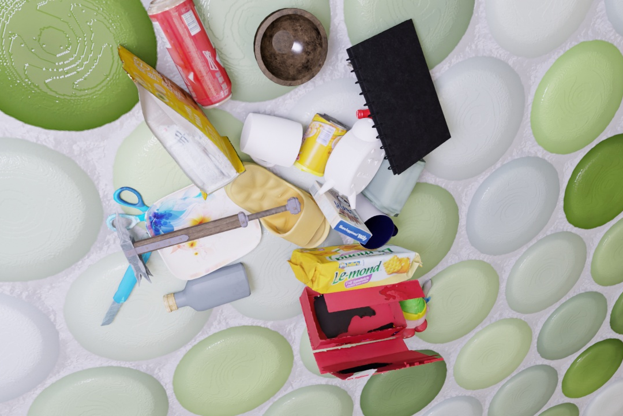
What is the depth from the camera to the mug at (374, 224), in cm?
107.4
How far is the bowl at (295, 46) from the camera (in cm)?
86.2
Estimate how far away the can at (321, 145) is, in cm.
96.3
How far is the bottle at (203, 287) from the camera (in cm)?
103.3
